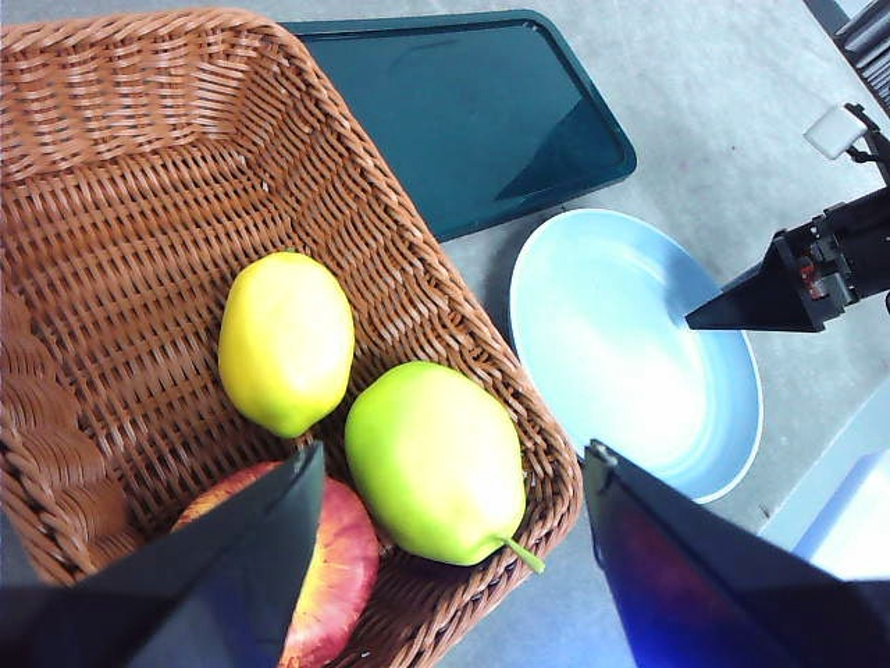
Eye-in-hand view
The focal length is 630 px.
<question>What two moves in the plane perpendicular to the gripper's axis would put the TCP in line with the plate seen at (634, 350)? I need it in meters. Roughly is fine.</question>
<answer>0.12 meters to the right / 0.09 meters down</answer>
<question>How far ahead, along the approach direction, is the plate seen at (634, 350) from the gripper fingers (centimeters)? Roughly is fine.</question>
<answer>29 centimeters</answer>
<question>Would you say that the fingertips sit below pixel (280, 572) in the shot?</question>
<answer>no</answer>
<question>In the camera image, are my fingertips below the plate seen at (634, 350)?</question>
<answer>yes</answer>
